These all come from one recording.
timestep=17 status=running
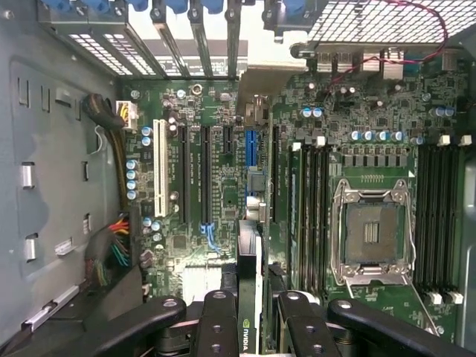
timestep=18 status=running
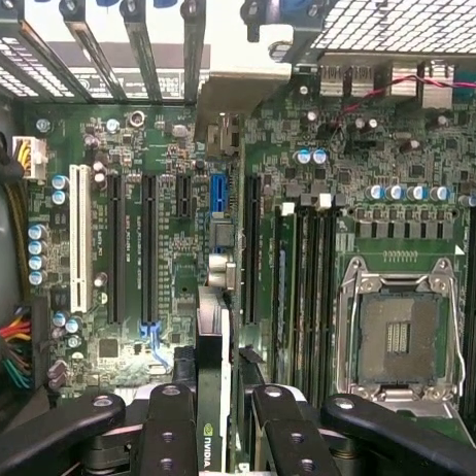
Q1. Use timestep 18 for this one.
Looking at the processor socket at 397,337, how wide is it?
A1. Roughly 7.8 centimetres

